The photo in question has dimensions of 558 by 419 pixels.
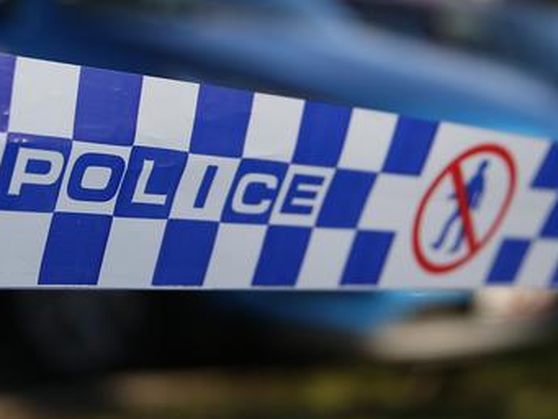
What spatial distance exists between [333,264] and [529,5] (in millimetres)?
6481

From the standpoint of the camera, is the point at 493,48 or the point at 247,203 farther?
the point at 493,48

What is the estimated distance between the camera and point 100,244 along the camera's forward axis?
1.10 meters

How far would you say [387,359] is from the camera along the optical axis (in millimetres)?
3179

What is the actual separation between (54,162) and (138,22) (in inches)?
88.5

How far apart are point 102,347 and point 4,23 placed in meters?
1.01

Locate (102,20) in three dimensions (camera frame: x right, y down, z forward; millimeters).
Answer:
(-519, -555, 3188)

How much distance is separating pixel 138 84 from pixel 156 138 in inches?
2.3

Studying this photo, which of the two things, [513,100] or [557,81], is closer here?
[513,100]

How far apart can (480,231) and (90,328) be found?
2.15m

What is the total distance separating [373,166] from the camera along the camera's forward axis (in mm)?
1242

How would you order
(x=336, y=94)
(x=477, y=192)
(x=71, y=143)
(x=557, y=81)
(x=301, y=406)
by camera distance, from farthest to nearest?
(x=557, y=81)
(x=301, y=406)
(x=336, y=94)
(x=477, y=192)
(x=71, y=143)

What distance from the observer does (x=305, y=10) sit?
12.7 feet

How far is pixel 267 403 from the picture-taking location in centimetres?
343

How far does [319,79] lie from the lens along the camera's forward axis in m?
2.97

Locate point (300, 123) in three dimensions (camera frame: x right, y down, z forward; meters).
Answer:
(0.02, -0.09, 1.17)

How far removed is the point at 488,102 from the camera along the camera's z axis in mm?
3137

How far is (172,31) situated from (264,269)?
2.07 metres

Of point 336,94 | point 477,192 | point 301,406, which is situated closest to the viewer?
point 477,192

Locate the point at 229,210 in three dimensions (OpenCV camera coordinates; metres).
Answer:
(-0.05, 0.00, 1.16)

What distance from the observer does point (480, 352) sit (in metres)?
3.43

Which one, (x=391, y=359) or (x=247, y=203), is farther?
(x=391, y=359)

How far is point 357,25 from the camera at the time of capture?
418 centimetres
